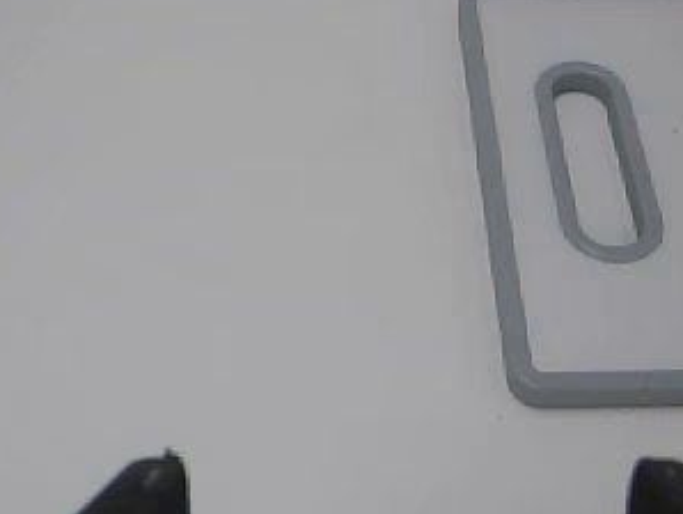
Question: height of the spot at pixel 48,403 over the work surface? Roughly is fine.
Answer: 0.00 m

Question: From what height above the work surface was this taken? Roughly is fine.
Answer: 0.34 m

